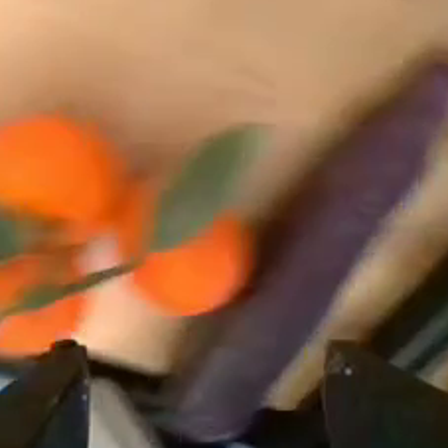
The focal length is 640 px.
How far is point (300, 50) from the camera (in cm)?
17.6
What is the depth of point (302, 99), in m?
0.186
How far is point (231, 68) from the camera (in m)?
0.181
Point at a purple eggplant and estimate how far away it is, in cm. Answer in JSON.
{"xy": [316, 261], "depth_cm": 18.9}
